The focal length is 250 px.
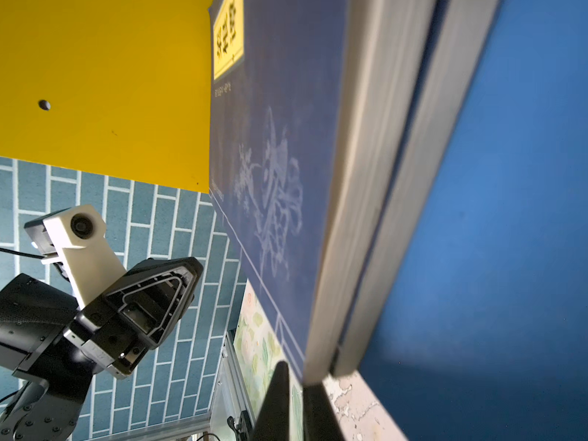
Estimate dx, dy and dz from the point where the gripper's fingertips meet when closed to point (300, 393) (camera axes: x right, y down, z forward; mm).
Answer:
(11, 174, 249)

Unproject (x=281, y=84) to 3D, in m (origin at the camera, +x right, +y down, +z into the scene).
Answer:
(-0.004, -0.038, 0.075)

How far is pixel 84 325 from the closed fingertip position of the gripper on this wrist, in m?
0.183

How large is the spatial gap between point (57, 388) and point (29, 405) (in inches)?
0.77

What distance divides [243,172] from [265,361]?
0.423 metres

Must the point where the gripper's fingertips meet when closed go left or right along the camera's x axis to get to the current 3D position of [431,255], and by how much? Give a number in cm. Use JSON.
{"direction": "right", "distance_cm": 3.4}

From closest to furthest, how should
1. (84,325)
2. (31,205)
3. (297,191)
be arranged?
(297,191)
(84,325)
(31,205)

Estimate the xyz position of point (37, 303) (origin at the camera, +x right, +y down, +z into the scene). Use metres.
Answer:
(-0.238, 0.072, 0.225)

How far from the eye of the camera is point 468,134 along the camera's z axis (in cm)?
5.2

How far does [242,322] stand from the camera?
572 millimetres

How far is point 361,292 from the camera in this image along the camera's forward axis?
6.4 cm

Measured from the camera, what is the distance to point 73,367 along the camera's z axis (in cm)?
24.0

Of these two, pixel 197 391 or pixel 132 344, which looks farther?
pixel 197 391

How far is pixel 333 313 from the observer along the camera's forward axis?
0.210ft

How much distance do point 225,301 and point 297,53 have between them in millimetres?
647

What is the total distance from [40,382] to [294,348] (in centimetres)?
30.3

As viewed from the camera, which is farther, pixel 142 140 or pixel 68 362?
pixel 68 362

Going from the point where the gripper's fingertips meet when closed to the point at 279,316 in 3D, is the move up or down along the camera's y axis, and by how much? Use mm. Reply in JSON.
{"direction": "up", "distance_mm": 25}

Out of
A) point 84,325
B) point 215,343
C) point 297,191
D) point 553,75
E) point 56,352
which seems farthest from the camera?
point 215,343

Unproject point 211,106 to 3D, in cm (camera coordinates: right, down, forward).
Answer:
(-6.4, -8.2, 19.6)

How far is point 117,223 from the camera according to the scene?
48.5cm

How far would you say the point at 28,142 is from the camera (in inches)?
6.52

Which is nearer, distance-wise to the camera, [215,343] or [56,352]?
[56,352]

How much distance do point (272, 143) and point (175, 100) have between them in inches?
6.06

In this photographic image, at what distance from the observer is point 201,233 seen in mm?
563

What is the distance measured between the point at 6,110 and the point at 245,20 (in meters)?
0.169

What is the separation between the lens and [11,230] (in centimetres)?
41.9
